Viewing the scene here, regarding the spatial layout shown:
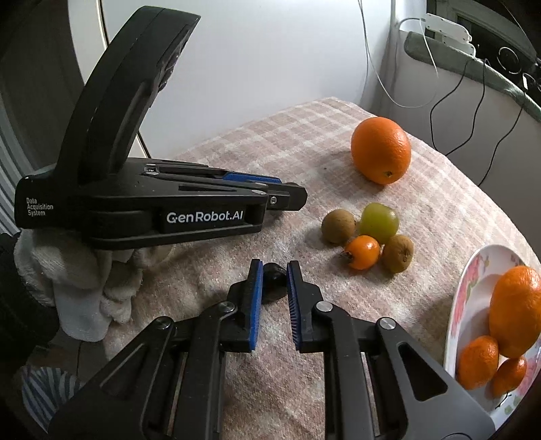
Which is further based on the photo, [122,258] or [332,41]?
[332,41]

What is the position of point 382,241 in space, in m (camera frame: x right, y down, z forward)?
(0.083, 0.021, 0.140)

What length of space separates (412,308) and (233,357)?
12.6 centimetres

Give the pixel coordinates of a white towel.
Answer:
(78, 281)

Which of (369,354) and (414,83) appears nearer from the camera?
(369,354)

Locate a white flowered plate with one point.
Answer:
[463, 298]

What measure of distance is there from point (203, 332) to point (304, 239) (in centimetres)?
11.0

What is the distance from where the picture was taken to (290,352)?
105 millimetres

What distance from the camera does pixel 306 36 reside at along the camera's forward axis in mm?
257

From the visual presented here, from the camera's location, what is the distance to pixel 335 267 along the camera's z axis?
141 mm

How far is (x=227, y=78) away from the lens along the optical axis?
0.25 m

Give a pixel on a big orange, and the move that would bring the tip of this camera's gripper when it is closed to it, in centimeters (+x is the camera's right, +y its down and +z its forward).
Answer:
(380,149), offset (9.7, -9.6, 3.6)

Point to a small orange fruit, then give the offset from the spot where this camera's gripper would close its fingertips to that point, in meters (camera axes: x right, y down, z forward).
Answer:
(363,251), offset (0.061, -0.011, 0.000)

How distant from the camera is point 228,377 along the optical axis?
0.313ft

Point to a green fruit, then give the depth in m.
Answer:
[378,218], 0.142 m

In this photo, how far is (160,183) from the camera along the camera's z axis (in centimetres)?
7.1

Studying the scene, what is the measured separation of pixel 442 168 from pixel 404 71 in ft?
1.25

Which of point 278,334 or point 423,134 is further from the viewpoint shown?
point 423,134

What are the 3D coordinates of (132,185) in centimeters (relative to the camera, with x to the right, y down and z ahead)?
(-5.0, -1.0, 6.2)

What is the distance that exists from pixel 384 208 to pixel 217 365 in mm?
150

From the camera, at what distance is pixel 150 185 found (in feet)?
0.21

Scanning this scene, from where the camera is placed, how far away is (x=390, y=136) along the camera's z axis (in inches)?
6.28
